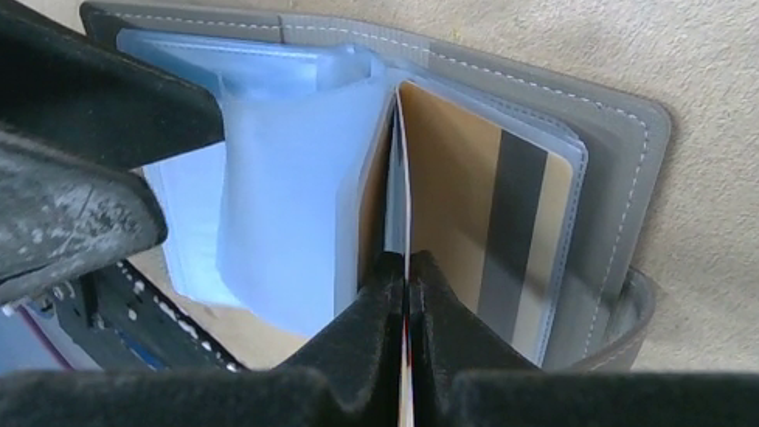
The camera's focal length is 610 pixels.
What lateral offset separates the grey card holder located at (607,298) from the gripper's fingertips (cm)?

Right by 4.8 centimetres.

